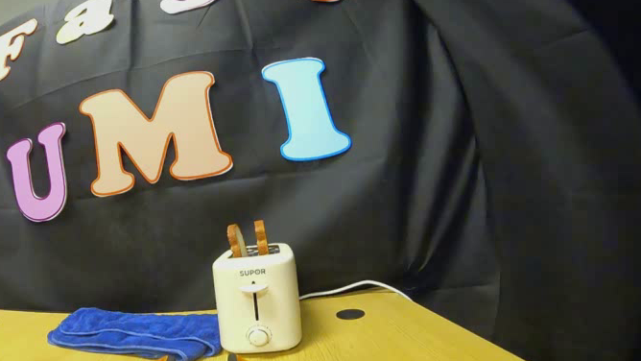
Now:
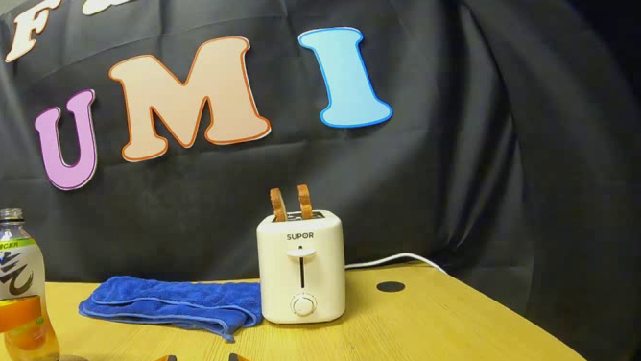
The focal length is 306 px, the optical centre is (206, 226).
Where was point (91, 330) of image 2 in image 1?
[59, 359]
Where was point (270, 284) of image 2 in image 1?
[226, 317]
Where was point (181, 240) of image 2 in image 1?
[147, 272]
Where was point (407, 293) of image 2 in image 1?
[365, 319]
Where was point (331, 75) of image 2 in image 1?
[292, 108]
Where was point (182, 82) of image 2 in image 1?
[149, 117]
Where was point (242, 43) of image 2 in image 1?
[207, 78]
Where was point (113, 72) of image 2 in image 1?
[83, 106]
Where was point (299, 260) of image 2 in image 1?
[253, 295]
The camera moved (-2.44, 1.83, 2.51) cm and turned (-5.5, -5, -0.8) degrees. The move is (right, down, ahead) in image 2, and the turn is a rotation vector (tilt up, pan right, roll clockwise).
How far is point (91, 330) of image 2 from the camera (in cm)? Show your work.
Match in image 1: (59, 359)
Lens distortion: too large to triangulate
Estimated depth ≈ 47.5 cm
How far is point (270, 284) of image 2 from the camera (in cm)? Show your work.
Match in image 1: (226, 317)
Lens distortion: too large to triangulate
Estimated depth ≈ 42.7 cm
